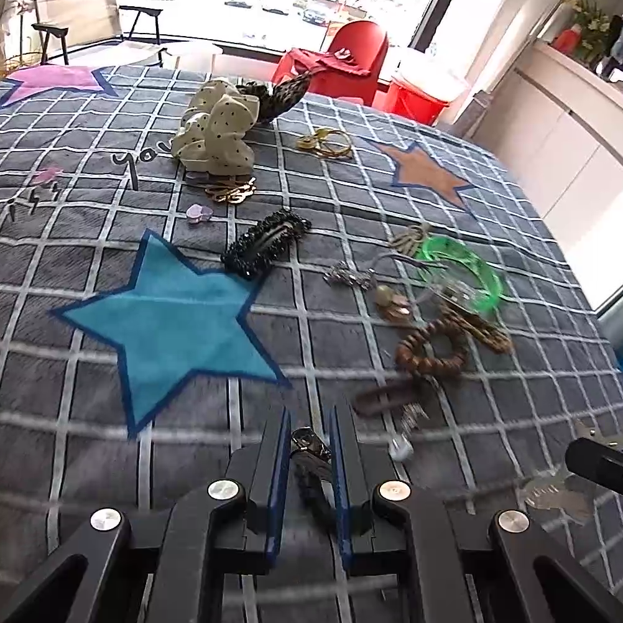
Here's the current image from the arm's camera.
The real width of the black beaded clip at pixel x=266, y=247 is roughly 3 centimetres.
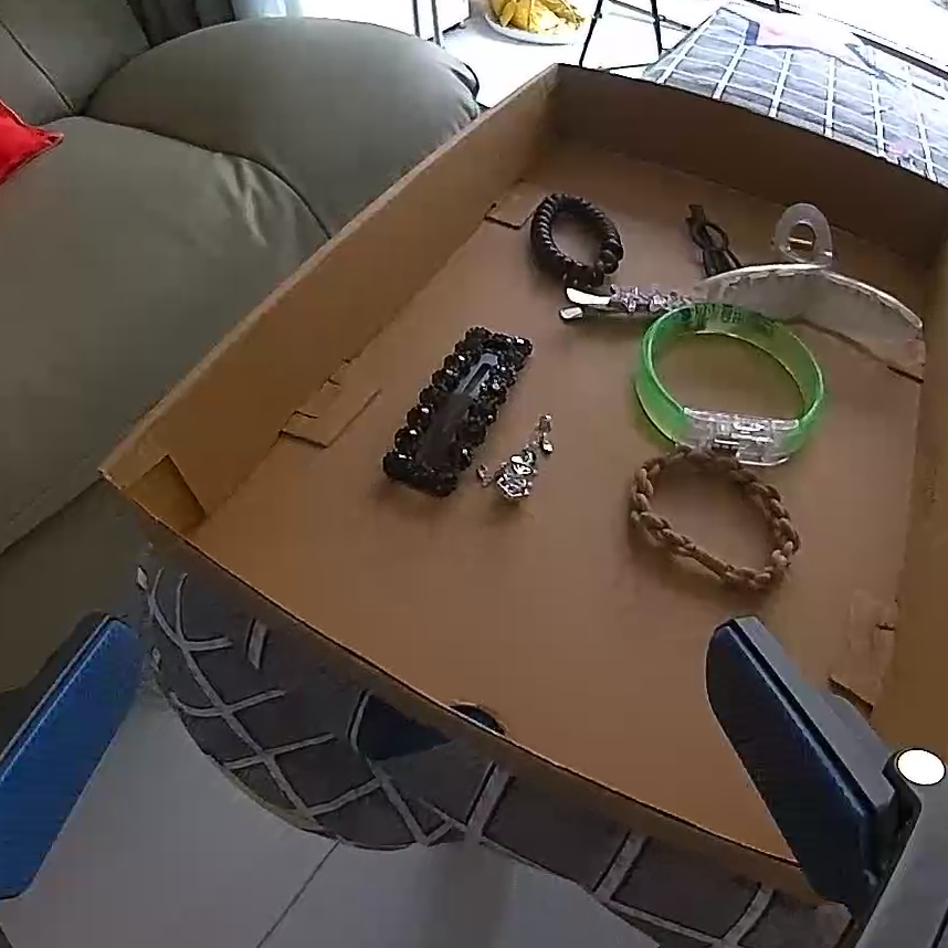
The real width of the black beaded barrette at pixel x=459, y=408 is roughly 3 centimetres.
